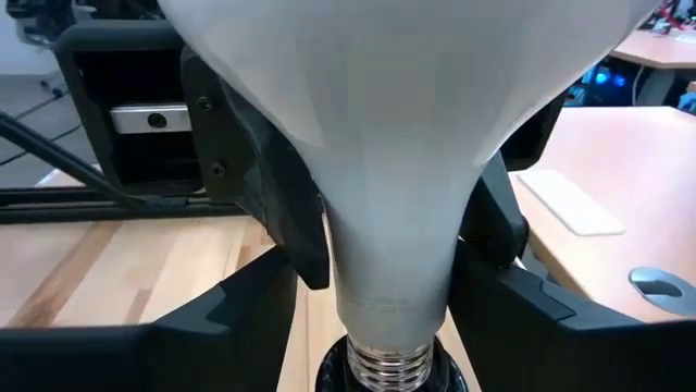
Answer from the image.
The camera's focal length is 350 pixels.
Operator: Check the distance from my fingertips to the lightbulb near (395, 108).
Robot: Distance is 0.062 m.
